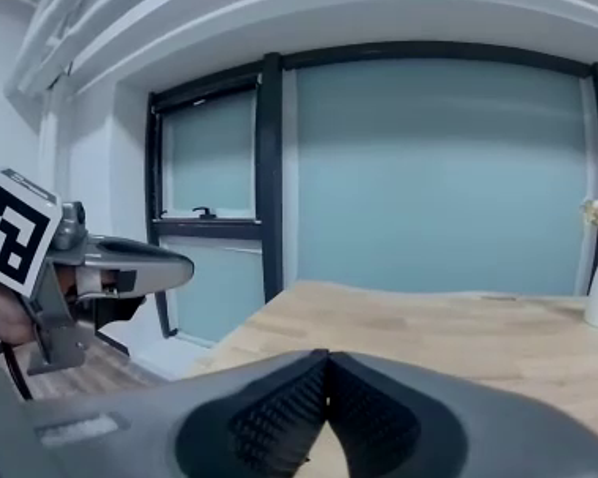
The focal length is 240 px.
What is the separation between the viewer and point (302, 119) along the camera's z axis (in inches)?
44.73

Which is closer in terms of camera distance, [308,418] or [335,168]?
[308,418]

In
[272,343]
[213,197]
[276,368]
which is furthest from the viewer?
[213,197]

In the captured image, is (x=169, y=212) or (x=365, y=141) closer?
(x=365, y=141)

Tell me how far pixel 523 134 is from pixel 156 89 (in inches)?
83.74

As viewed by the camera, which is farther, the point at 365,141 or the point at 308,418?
the point at 365,141

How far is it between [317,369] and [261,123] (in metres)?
1.196

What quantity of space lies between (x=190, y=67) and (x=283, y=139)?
70.0cm

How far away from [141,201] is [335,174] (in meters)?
1.271

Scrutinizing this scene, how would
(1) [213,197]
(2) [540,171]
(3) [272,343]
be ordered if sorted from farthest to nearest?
(1) [213,197]
(2) [540,171]
(3) [272,343]

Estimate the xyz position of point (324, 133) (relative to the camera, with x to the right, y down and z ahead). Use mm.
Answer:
(119, -521, 1111)

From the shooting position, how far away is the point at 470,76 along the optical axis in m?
0.829

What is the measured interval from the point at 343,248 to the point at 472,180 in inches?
27.60

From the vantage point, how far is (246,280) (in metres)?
1.368

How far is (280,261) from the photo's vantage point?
1.220m

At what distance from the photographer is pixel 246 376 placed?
7.8 cm

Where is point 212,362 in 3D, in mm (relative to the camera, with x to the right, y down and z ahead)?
(-166, 231, 414)

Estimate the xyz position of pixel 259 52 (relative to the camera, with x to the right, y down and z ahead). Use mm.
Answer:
(-219, -948, 1036)

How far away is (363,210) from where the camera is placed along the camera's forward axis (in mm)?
1105

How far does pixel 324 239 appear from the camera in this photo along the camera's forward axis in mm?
1192

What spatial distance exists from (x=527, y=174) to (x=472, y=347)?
3.228ft

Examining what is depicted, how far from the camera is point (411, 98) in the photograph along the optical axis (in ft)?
3.106

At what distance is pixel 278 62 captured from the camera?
105.4 cm
